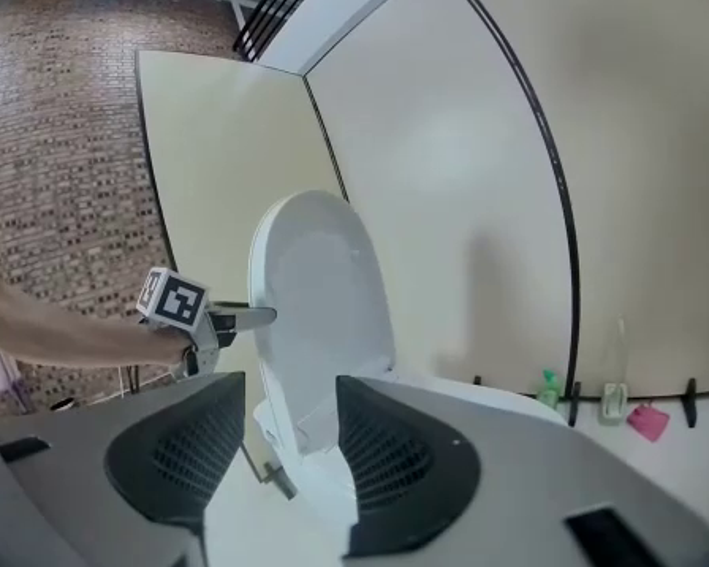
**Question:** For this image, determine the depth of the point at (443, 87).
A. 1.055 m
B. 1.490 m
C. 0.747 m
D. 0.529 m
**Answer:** C

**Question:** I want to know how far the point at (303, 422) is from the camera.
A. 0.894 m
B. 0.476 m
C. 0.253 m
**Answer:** B

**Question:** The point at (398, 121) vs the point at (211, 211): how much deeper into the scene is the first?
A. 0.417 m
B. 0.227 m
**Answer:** B

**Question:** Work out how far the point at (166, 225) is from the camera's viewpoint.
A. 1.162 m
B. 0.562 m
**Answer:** B

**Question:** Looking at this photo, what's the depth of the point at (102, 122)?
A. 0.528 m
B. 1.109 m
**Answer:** B

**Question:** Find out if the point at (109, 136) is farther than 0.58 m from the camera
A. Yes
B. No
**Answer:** A

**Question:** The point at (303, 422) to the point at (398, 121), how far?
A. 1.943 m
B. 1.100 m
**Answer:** B

